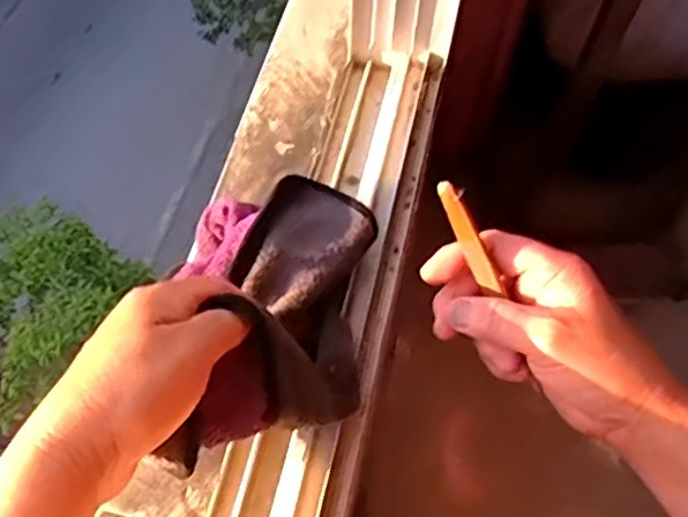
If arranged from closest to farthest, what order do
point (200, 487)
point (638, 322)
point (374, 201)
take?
point (200, 487) < point (374, 201) < point (638, 322)

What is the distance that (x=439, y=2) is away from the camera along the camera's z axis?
526 millimetres

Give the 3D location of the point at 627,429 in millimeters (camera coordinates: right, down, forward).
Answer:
(149, 90, 374)

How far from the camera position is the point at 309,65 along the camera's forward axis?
0.576 metres

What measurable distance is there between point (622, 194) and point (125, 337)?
5.385ft

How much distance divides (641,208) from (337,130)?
1.434 m

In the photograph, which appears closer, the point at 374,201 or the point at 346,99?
the point at 374,201

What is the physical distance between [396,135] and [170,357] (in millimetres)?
291

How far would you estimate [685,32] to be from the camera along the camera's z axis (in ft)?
4.141

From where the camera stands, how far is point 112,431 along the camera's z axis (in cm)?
28.9

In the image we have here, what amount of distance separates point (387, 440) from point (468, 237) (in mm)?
990

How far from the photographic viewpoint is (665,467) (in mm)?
369

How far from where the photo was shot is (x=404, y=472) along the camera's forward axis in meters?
1.310

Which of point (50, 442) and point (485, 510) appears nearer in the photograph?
point (50, 442)

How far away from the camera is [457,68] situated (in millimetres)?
1554

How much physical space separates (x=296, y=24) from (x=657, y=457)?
1.402 feet

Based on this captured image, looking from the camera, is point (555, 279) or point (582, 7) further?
point (582, 7)

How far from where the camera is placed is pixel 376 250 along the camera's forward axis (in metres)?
0.473

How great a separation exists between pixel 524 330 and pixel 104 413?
0.206m

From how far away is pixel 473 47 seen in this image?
1.483m

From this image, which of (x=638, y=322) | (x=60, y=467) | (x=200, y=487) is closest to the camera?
(x=60, y=467)

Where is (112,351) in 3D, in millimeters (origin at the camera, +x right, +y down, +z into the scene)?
(-99, 40, 304)

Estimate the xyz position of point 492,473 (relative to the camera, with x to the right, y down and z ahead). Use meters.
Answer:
(0.271, 0.394, 1.304)
